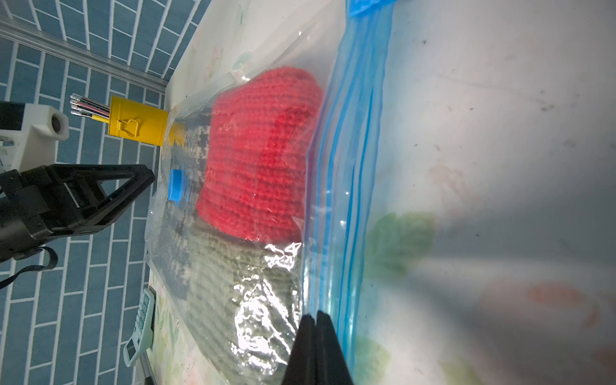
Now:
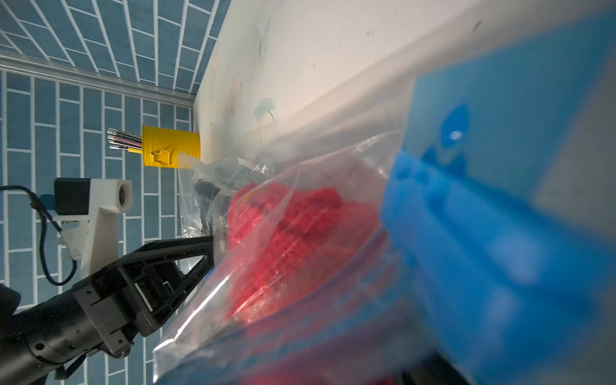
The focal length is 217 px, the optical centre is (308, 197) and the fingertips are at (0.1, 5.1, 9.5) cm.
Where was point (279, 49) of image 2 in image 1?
[257, 14]
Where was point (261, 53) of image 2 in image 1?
[242, 21]
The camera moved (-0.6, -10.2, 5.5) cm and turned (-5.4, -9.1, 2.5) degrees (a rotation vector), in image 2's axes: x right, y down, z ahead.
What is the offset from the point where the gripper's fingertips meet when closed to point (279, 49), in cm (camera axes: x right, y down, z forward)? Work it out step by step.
In image 1: (257, 14)
Lens distortion: small, but non-square pixels can throw off triangulation
Depth ≈ 18.1 cm
Right of the camera ≈ -2.4 cm
Down from the camera ≈ -11.6 cm
Offset = (right, down, depth) - fingertips = (-2.4, -11.6, 18.1) - (0.1, 5.1, 9.5) = (-2.5, -16.7, 8.6) cm
Between the fingers? no
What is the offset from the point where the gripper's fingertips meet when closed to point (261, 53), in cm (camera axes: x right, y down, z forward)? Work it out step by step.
In image 1: (242, 21)
Lens distortion: small, but non-square pixels can throw off triangulation
Depth ≈ 21.3 cm
Right of the camera ≈ -4.6 cm
Down from the camera ≈ -13.3 cm
Offset = (right, down, depth) - fingertips = (-4.6, -13.3, 21.3) - (0.1, 5.1, 9.5) = (-4.7, -18.4, 11.8) cm
Between the fingers? no
